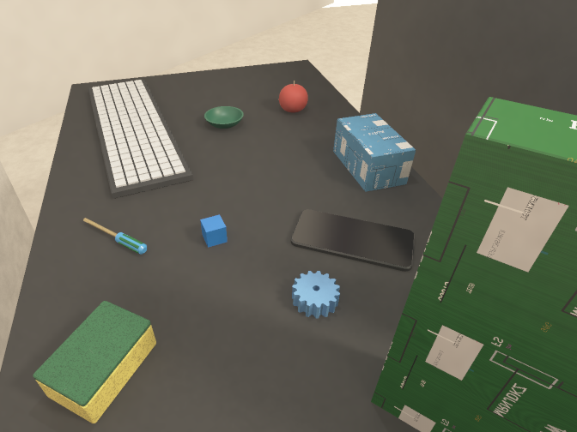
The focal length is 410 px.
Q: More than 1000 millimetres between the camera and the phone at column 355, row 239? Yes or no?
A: No.
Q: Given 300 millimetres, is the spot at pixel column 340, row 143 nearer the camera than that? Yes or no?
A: No.
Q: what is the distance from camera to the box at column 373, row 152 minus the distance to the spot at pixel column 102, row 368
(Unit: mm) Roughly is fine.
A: 261
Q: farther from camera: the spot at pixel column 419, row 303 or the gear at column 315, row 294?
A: gear at column 315, row 294
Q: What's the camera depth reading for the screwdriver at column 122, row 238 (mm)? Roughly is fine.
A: 537
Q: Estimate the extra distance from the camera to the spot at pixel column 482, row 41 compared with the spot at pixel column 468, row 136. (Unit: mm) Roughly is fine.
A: 556
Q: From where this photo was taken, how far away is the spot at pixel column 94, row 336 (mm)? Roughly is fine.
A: 393
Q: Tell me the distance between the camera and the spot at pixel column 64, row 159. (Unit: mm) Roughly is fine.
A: 704
